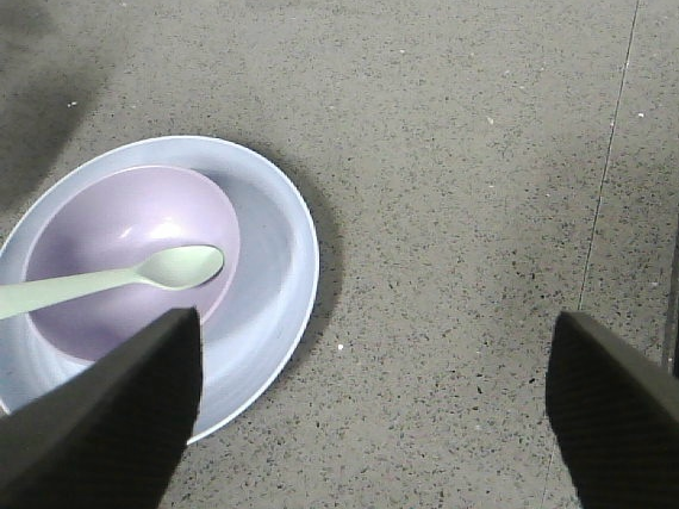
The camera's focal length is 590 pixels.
The left/right displacement of the spoon at (186, 266) relative to the tool tip is 131 mm to the left.
The depth at the bowl at (141, 211) is 429 mm.
The forward distance from the fingertips along the gripper's pointing direction to the spoon at (186, 266) is 263 mm.
